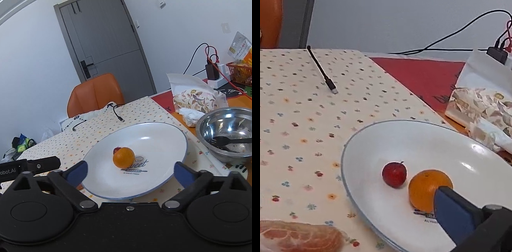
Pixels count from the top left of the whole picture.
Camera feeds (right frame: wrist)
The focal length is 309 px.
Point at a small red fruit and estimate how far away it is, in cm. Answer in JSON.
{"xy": [394, 174], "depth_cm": 29.2}
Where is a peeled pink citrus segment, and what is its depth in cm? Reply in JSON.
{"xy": [296, 240], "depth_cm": 20.2}
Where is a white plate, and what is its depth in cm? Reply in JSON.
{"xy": [475, 168], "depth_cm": 32.9}
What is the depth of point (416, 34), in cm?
114.8
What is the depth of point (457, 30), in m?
0.983
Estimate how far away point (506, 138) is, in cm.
39.4
